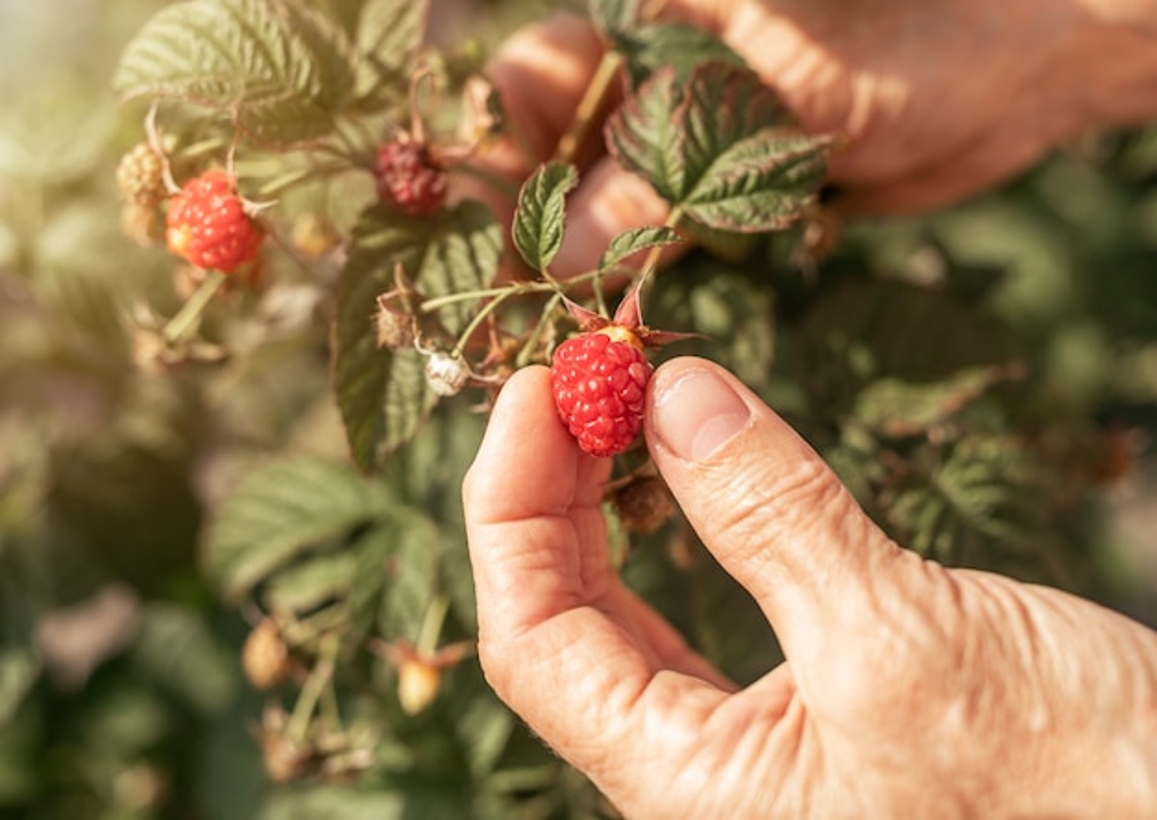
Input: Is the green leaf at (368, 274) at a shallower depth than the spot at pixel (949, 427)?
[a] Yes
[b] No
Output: a
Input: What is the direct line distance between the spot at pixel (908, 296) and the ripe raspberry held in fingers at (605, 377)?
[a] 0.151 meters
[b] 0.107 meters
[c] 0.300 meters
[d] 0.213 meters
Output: a
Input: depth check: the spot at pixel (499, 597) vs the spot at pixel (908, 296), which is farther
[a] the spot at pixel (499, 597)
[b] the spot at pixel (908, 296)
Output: b
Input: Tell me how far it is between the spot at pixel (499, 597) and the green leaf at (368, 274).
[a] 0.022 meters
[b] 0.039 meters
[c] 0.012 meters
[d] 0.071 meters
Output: d
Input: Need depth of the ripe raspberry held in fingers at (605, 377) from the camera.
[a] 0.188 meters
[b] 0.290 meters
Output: b
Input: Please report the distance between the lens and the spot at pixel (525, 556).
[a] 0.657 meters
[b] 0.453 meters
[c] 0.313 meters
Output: c
